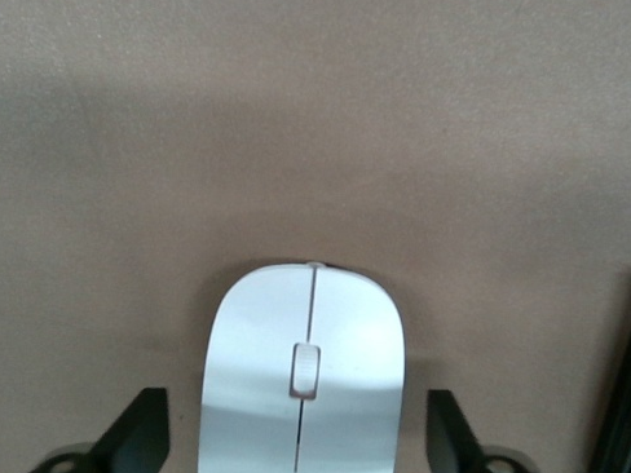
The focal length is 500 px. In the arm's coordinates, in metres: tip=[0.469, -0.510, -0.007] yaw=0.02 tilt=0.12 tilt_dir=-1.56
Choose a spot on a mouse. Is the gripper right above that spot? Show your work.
Mouse: pixel (299, 405)
Spot straight below the gripper: (297, 426)
Error right in the image ≈ 0.003 m
Error up in the image ≈ 0.021 m
Image right, in the arm's axes = (cos(yaw), sin(yaw)) = (cos(0.02), sin(0.02)) = (1.000, 0.020)
Image up, in the arm's axes = (-sin(yaw), cos(yaw)) = (-0.020, 1.000)
Move = error right * image right + error up * image up = 0.003 * (1.000, 0.020) + 0.021 * (-0.020, 1.000) = (0.003, 0.021) m
Target = tip + move = (0.469, -0.510) + (0.003, 0.021) = (0.472, -0.489) m
Length of the move = sqrt(0.003^2 + 0.021^2) = 0.021 m
Lined up (within 0.02 m)? 0.021 >= 0.02, so no
